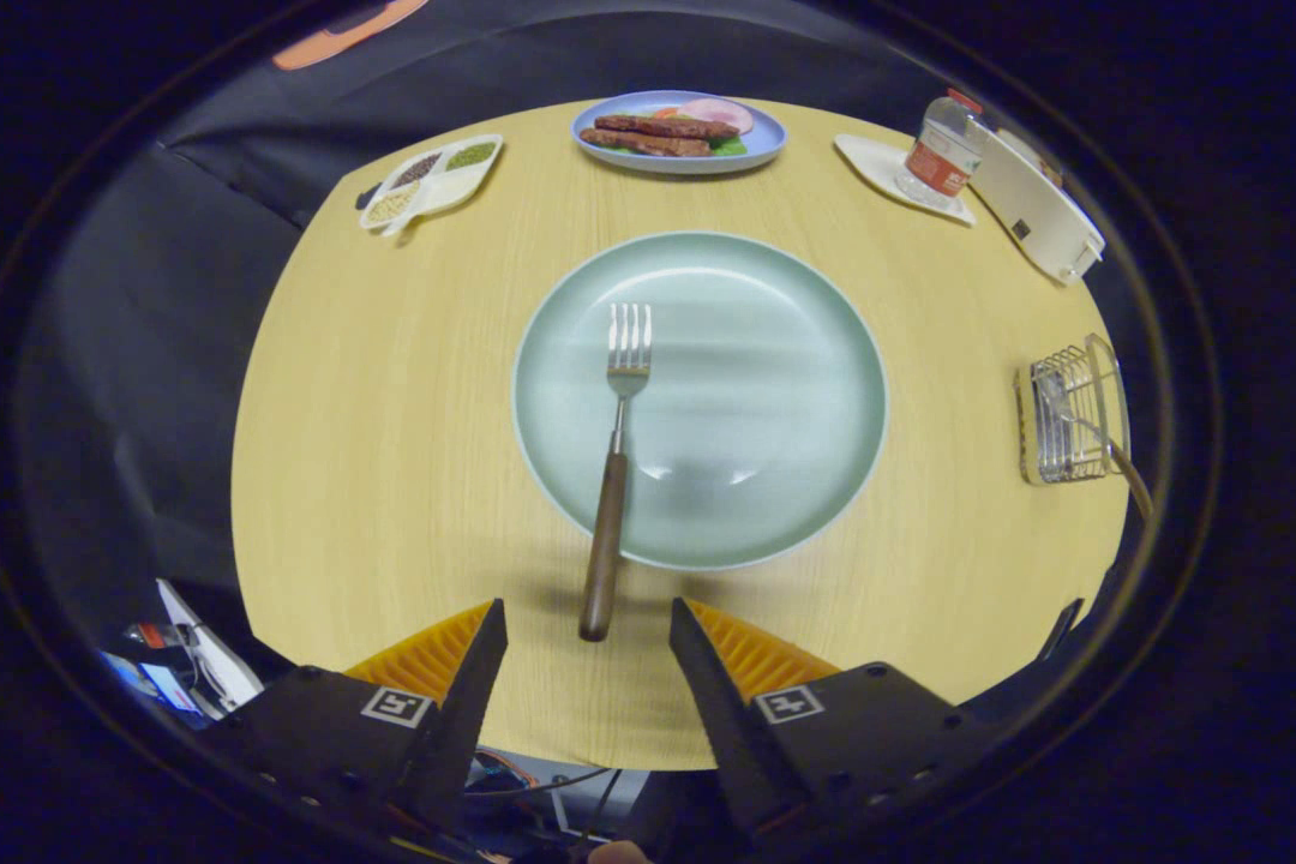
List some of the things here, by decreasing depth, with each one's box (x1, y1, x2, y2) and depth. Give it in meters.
white divided tray: [360, 134, 503, 235]; 0.290 m
fork with wooden handle: [580, 304, 652, 642]; 0.222 m
light green plate: [512, 232, 887, 570]; 0.199 m
orange plastic object: [343, 601, 493, 706]; 0.089 m
orange plastic object: [685, 599, 840, 703]; 0.089 m

